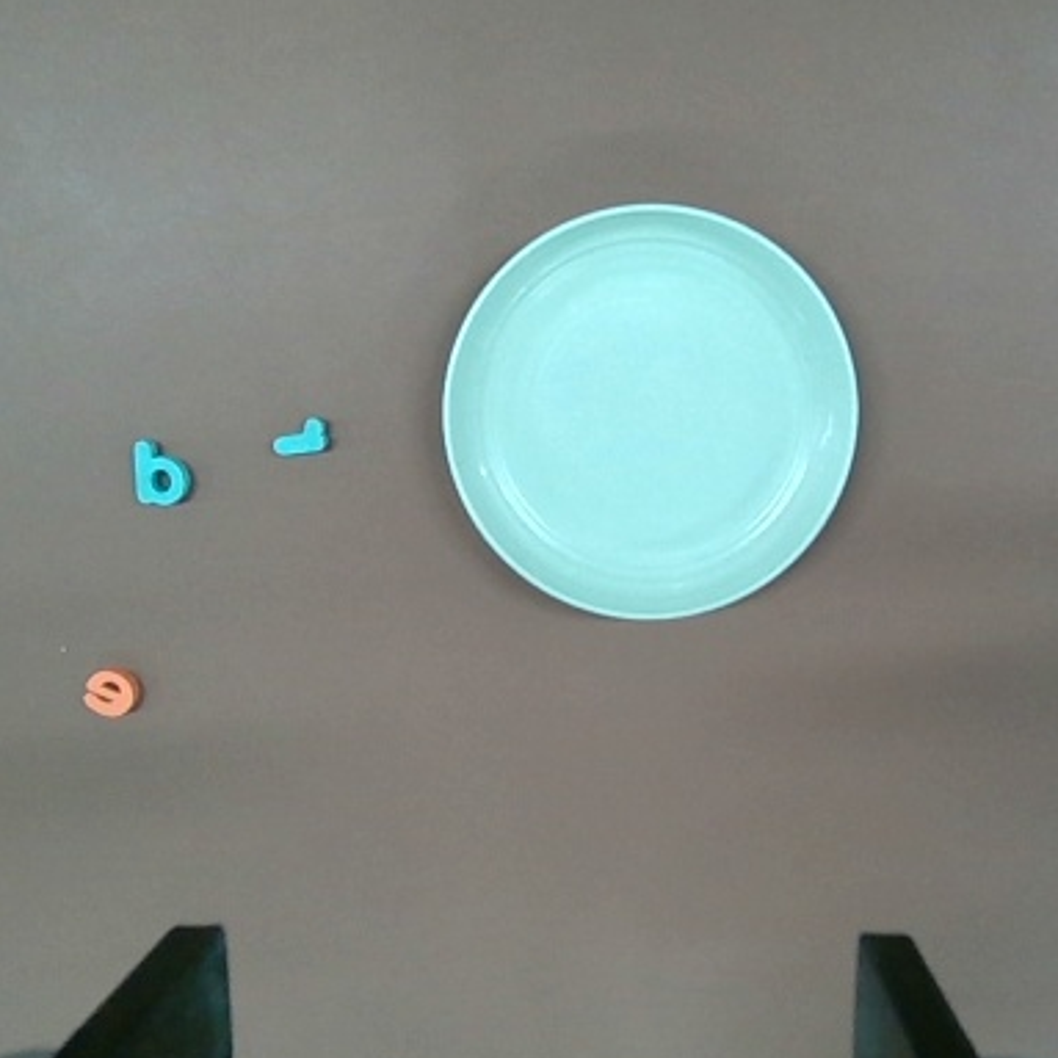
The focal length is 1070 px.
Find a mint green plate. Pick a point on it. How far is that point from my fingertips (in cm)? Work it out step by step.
Where the fingertips would meet: at (552, 957), depth ≈ 16.4 cm
Mint green plate: at (650, 382), depth ≈ 52.8 cm
Forward = object depth - fingertip depth = 52.8 - 16.4 = 36.4 cm
Right of the fingertips ≈ 2.4 cm
Down from the fingertips ≈ -15.1 cm
Straight-line distance = √(forward² + right² + down²) = √(36.4² + 2.4² + (-15.1)²) = 39.5 cm
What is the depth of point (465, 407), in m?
0.52
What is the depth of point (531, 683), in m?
0.57
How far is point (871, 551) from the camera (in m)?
0.55
